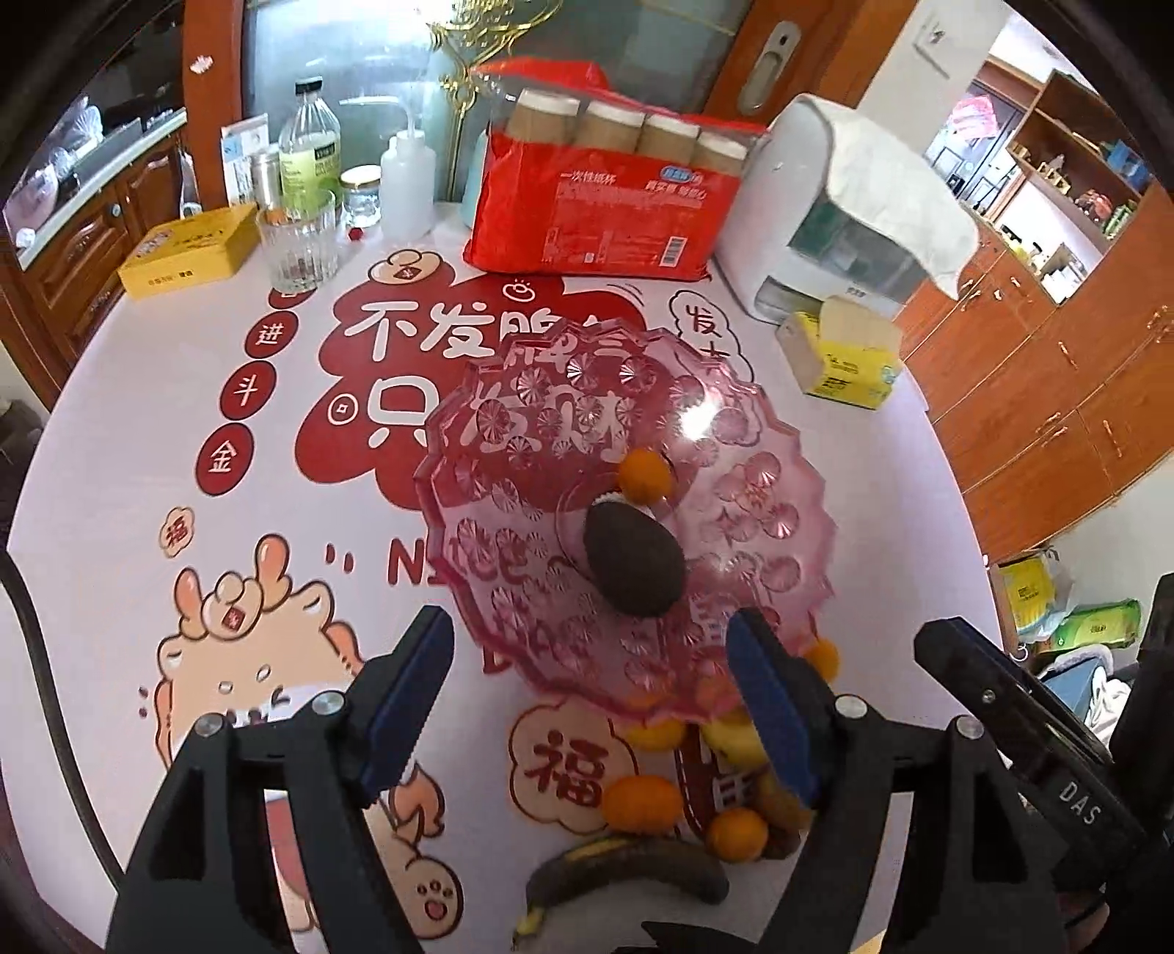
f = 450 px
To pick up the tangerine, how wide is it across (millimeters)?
39 millimetres

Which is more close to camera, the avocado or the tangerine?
the avocado

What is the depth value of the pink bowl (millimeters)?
320 millimetres

